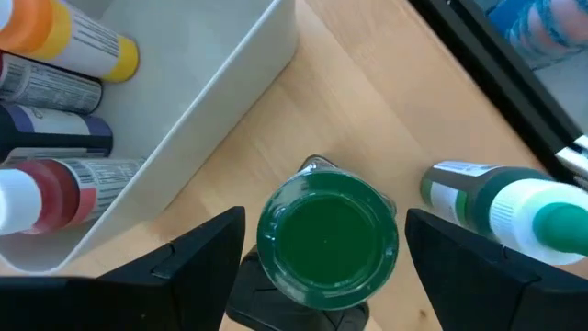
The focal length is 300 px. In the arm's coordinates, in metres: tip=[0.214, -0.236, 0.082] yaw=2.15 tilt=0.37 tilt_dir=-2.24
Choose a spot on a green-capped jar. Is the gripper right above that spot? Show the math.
Green-capped jar: at (327, 231)
Spot straight below the gripper: (324, 220)
Gap right in the image ≈ 0.001 m
Gap up in the image ≈ -0.001 m
Image right, in the arm's axes = (cos(yaw), sin(yaw)) = (cos(2.15), sin(2.15)) = (-0.547, 0.837)
Image up, in the arm's axes = (-sin(yaw), cos(yaw)) = (-0.837, -0.547)
Move = gap right * image right + gap up * image up = 0.001 * (-0.547, 0.837) + (-0.001) * (-0.837, -0.547) = (0.000, 0.001) m
Goal = tip + move = (0.214, -0.236) + (0.000, 0.001) = (0.214, -0.235) m
Length of the move = sqrt(0.000^2 + 0.001^2) = 0.001 m
Lined up (within 0.02 m)? 0.001 < 0.02, so yes
